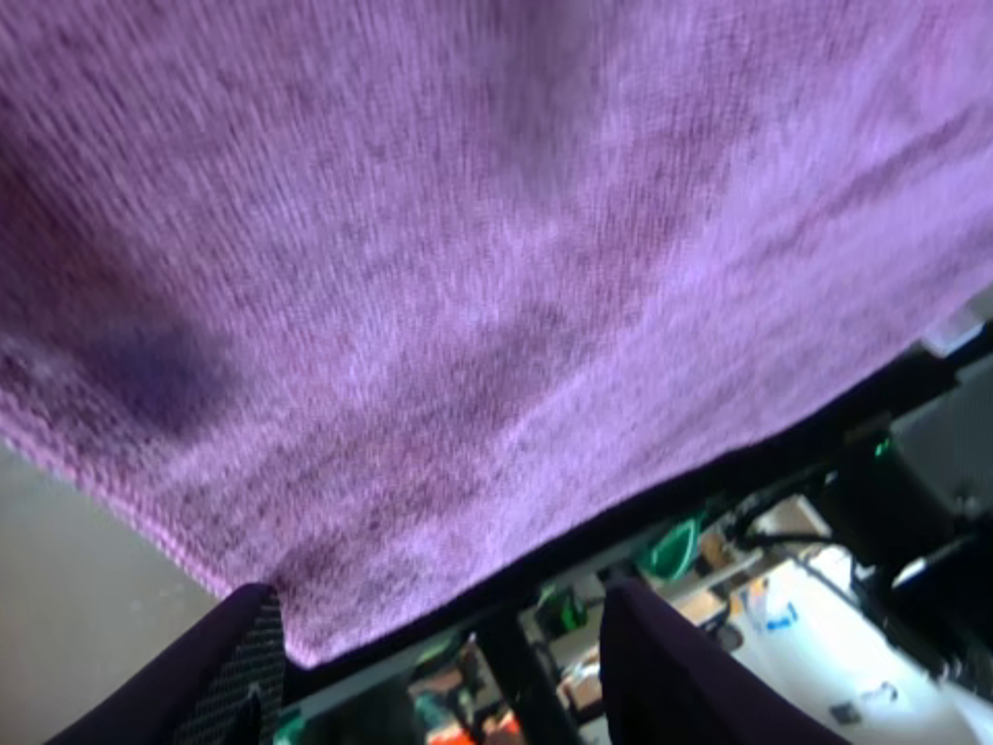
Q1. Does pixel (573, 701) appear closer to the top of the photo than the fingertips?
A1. No.

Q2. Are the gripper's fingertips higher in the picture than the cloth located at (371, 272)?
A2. No.

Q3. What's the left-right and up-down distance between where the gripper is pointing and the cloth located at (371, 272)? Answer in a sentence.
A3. Lining the jaws up with the cloth located at (371, 272) requires a translation of 0.7 cm to the left and 4.3 cm up.

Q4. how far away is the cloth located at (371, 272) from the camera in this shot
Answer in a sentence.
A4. Judging by eye, the cloth located at (371, 272) is 9.6 cm from the camera.

